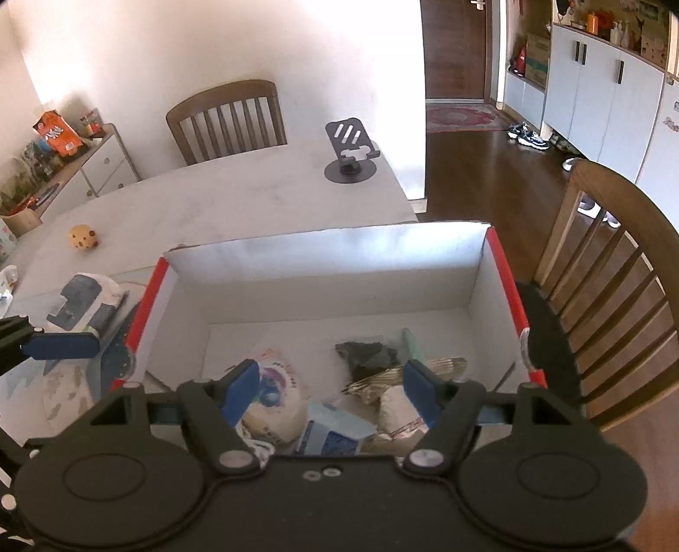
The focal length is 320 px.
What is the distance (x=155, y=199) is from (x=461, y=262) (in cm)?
56.9

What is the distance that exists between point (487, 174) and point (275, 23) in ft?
4.749

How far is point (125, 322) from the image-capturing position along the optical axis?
357 millimetres

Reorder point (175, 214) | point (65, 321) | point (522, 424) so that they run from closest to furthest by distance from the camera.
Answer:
point (522, 424) → point (65, 321) → point (175, 214)

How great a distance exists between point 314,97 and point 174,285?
1.097 metres

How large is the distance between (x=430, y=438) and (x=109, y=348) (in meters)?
0.420

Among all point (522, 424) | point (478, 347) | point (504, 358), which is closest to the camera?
point (522, 424)

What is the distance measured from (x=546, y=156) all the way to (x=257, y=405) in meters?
2.462

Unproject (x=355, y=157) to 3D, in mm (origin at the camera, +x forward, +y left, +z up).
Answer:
(447, -24, 171)

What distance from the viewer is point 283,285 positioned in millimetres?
289

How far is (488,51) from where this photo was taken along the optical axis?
214.3 centimetres

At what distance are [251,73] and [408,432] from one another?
1.243 meters

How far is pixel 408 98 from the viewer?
1.133m

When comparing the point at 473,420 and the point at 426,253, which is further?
the point at 426,253

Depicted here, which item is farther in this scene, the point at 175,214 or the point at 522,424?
the point at 175,214

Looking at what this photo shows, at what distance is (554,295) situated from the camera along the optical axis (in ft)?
2.093

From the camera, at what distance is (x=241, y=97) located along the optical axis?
1027 mm

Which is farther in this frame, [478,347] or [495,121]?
[495,121]

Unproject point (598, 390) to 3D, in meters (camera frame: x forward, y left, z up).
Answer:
(0.459, -0.519, -0.218)

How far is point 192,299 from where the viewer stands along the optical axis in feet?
0.982

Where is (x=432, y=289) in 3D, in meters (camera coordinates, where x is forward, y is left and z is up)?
(0.288, -0.085, -0.012)

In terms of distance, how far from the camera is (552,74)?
154.2cm

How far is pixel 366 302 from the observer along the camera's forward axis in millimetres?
304
